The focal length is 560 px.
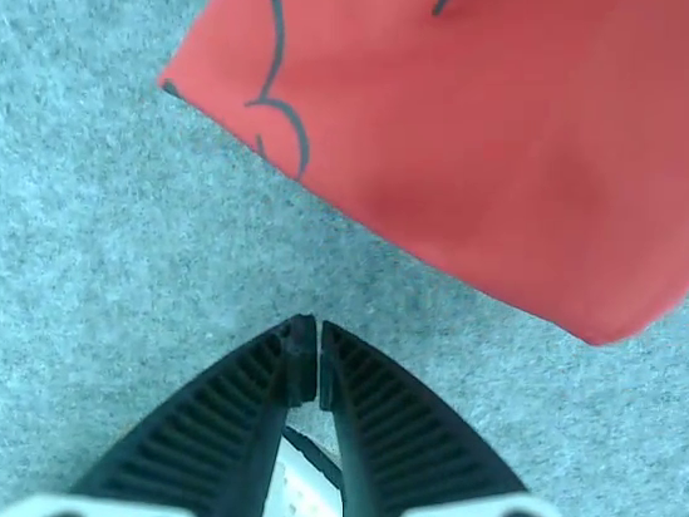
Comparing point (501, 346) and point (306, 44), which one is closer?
point (306, 44)

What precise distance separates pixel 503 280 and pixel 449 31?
0.216 feet

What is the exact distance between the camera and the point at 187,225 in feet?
0.74

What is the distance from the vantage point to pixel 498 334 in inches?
9.61

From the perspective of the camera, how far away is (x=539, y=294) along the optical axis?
0.477 ft

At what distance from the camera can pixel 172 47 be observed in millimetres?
200

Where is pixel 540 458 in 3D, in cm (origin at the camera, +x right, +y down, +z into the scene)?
(9.3, 9.5, 27.0)

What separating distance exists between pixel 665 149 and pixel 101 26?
0.18 meters

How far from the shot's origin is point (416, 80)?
145 millimetres

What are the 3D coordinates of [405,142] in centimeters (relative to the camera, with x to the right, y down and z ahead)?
(1.6, -3.0, 14.5)

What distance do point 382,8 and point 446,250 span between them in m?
0.07

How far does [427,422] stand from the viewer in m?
0.10

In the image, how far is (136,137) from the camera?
21.4cm

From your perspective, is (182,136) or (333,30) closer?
(333,30)

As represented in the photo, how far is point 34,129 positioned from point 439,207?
160 millimetres

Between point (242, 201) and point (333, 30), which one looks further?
point (242, 201)

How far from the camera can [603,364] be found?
0.821 feet
